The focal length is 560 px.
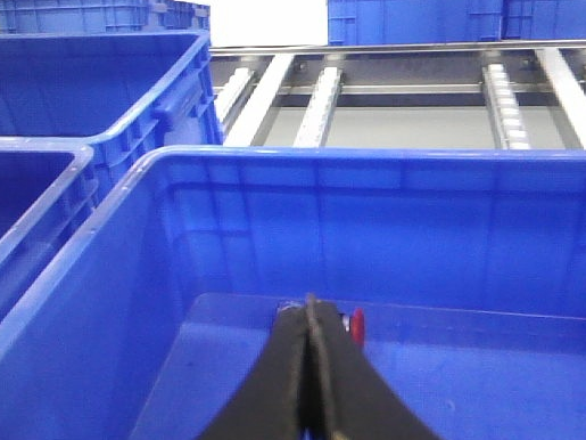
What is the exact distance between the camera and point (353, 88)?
109.7 cm

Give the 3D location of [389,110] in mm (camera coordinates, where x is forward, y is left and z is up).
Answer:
(1066, -186, 211)

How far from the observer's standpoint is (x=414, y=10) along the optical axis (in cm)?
137.0

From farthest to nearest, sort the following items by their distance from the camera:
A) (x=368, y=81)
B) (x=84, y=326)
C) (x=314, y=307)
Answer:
(x=368, y=81), (x=84, y=326), (x=314, y=307)

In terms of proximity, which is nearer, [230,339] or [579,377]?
[579,377]

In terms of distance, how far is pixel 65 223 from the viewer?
1.451ft

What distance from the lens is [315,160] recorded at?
1.461 ft

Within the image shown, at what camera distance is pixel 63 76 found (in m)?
0.817

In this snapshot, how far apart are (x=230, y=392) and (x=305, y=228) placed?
5.80 inches

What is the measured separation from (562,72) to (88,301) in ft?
2.794

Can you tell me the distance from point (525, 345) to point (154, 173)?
0.339 meters

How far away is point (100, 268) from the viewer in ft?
1.273

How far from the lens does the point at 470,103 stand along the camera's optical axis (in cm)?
104.9

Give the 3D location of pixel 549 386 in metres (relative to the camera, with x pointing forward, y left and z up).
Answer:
(0.440, -0.197, -0.128)

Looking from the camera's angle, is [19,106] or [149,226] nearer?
[149,226]

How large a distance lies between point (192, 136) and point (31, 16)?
114.7 centimetres

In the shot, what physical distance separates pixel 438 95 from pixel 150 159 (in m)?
0.734

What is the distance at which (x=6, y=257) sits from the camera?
0.371 metres

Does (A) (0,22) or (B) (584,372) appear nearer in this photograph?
(B) (584,372)

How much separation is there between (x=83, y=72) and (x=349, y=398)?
82.4 cm

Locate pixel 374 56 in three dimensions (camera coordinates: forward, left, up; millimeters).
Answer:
(1071, -158, 315)

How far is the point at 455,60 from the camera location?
41.21 inches

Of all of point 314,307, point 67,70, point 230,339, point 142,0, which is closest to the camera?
point 314,307
